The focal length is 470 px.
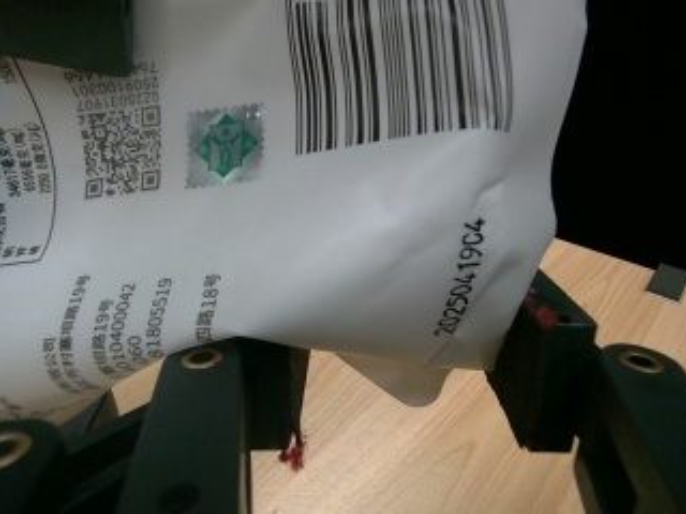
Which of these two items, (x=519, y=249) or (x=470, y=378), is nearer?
(x=519, y=249)

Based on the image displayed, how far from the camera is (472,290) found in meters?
0.064

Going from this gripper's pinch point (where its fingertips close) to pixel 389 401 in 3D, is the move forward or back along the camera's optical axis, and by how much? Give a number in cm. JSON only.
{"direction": "forward", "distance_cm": 12.1}

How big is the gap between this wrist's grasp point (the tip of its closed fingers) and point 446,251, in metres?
0.054

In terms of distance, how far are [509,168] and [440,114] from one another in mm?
11

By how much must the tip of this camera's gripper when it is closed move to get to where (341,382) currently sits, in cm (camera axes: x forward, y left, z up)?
(13.2, 1.1, -5.9)

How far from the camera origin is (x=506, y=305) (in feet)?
0.229

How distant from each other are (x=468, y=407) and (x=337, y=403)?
0.065 metres

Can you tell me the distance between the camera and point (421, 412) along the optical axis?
0.748 feet

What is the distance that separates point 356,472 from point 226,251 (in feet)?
0.543

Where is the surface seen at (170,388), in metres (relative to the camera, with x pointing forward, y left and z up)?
(0.058, 0.022, -0.017)

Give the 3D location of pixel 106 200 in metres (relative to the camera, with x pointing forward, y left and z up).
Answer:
(0.070, 0.035, 0.008)

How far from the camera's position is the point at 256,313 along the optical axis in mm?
63

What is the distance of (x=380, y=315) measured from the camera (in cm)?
6.3

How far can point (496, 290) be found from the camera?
0.218ft

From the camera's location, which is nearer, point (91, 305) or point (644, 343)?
point (91, 305)

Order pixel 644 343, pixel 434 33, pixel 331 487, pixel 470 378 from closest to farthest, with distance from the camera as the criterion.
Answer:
pixel 434 33
pixel 331 487
pixel 470 378
pixel 644 343

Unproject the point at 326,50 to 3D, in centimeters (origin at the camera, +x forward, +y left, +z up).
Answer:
(6.1, 0.2, 2.7)

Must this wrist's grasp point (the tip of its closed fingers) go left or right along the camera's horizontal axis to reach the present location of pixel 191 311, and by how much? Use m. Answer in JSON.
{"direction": "left", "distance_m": 0.032}

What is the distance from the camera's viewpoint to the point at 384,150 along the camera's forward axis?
0.201 ft

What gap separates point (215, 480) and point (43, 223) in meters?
0.049

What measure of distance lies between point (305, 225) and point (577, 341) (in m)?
0.043

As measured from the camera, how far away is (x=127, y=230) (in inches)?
2.72

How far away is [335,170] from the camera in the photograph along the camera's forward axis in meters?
0.063

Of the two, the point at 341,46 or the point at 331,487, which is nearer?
the point at 341,46

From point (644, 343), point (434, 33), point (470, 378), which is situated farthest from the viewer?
point (644, 343)
